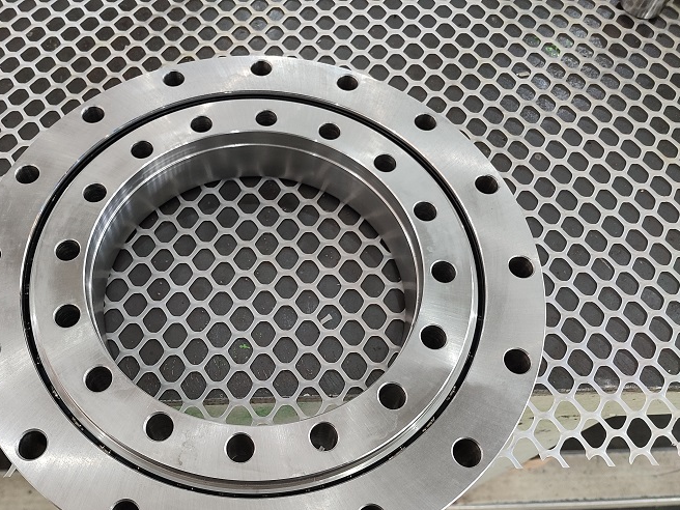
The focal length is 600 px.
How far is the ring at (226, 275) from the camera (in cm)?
36.4
